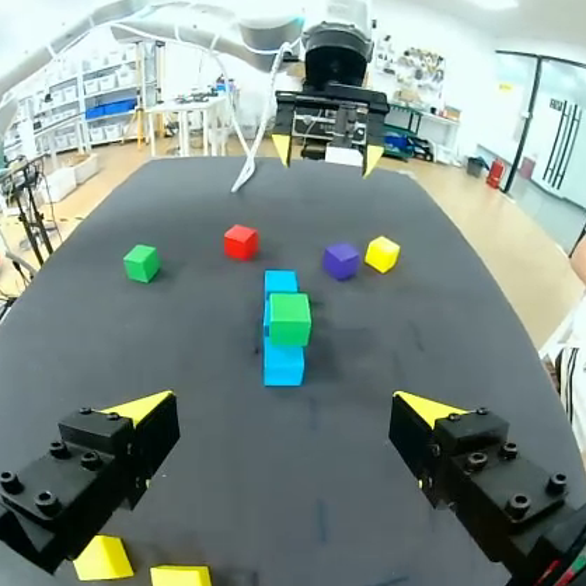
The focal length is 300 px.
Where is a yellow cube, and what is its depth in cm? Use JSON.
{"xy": [384, 253], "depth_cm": 35.2}
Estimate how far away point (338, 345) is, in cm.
27.4
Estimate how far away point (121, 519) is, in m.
0.133
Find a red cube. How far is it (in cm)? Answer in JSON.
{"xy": [240, 240], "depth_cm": 34.1}
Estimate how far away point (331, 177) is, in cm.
60.0
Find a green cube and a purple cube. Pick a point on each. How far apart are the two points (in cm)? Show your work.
Green cube: pixel (290, 309), depth: about 22.2 cm
Purple cube: pixel (339, 257), depth: about 33.1 cm
Difference in the image plane: about 7.5 cm
Depth difference = 33.1 - 22.2 = 10.9 cm
Straight-line distance = sqrt(difference in the image plane^2 + depth difference^2) = sqrt(7.5^2 + 10.9^2) = 13.2 cm
